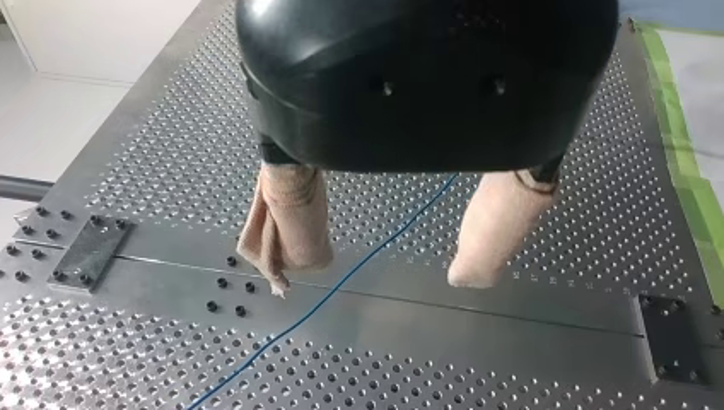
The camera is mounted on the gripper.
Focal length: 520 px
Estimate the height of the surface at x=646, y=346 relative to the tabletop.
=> Relative to the tabletop, the height of the surface at x=646, y=346 is 0.000 m.
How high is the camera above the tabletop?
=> The lens's height over the tabletop is 0.467 m.
